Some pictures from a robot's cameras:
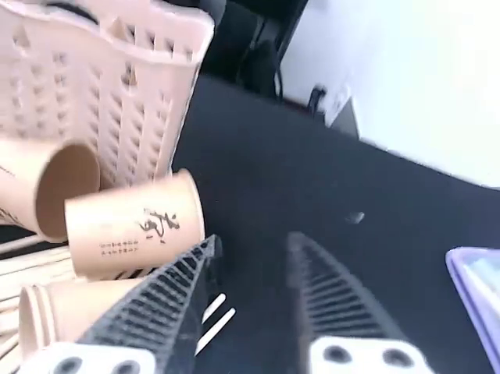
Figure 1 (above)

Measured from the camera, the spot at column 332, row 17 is 1.409 m away.
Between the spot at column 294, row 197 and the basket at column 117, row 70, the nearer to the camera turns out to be the basket at column 117, row 70.
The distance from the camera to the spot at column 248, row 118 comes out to 0.446 m.
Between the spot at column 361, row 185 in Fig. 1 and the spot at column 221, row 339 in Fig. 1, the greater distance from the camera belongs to the spot at column 361, row 185 in Fig. 1.
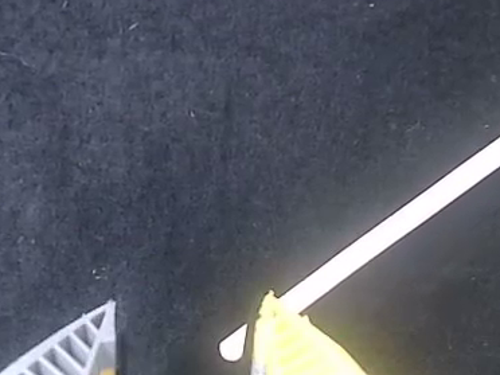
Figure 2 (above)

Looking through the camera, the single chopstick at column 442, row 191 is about 0.158 m away.
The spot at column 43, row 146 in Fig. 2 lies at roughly 0.146 m from the camera.
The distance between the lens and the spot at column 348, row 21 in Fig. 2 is 0.160 m.
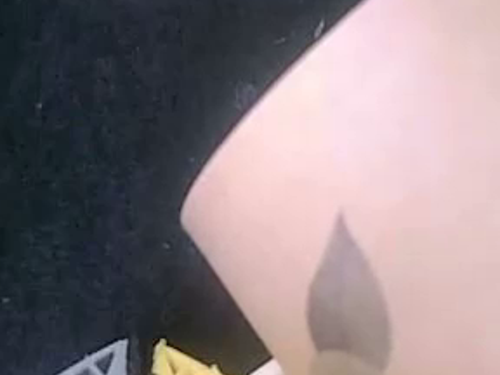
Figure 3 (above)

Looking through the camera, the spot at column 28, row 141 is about 0.131 m away.
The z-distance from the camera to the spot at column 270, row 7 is 0.137 m.
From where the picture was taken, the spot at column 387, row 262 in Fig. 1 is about 0.360 m away.
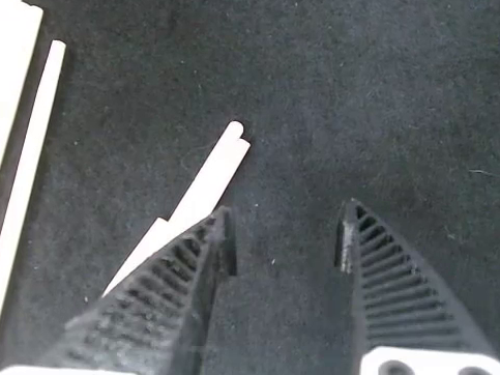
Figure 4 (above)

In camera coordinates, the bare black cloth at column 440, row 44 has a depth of 0.169 m.
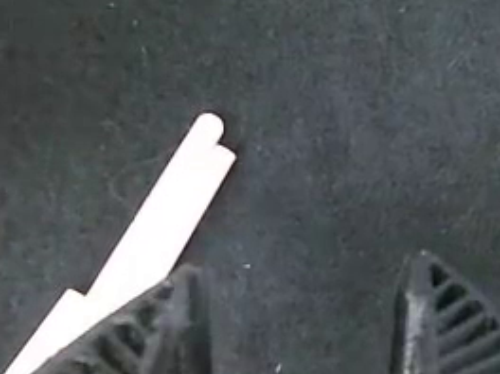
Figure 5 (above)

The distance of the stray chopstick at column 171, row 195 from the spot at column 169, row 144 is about 0.011 m.
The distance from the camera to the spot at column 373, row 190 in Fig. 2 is 0.156 m.
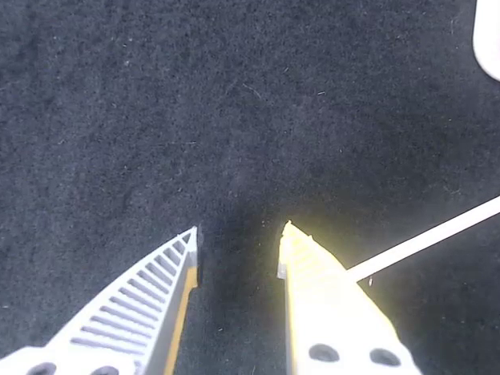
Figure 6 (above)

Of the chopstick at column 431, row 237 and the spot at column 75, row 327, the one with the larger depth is the chopstick at column 431, row 237.
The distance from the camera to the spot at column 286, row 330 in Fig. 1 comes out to 0.284 m.
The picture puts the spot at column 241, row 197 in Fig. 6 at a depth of 0.151 m.
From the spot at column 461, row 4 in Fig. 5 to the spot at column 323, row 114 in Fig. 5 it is 0.036 m.
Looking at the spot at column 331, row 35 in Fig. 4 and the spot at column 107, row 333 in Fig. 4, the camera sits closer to the spot at column 107, row 333 in Fig. 4.
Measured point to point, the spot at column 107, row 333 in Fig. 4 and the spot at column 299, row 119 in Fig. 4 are 0.105 m apart.
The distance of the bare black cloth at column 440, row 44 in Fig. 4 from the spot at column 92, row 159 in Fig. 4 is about 0.134 m.
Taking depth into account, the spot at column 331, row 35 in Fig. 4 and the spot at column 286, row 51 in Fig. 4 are 0.018 m apart.
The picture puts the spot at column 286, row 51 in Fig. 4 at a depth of 0.172 m.
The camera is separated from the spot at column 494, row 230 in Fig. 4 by 0.159 m.
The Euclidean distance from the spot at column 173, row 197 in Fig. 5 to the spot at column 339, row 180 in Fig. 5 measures 0.033 m.
